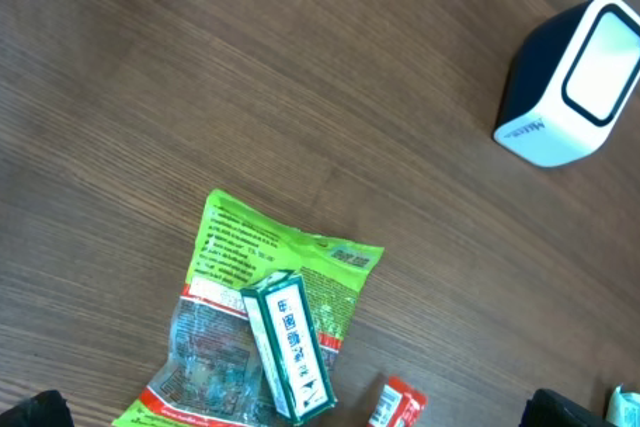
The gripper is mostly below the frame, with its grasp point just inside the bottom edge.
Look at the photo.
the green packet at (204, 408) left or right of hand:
left
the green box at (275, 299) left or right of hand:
left
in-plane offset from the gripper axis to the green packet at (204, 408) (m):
0.059 left, 0.137 down
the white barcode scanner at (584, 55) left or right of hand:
right
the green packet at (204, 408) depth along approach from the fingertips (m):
0.140
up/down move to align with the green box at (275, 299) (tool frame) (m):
0.078 down
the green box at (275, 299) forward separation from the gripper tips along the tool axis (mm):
172
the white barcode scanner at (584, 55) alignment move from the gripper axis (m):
0.234 right, 0.056 up
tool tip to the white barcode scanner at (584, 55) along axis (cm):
33.6
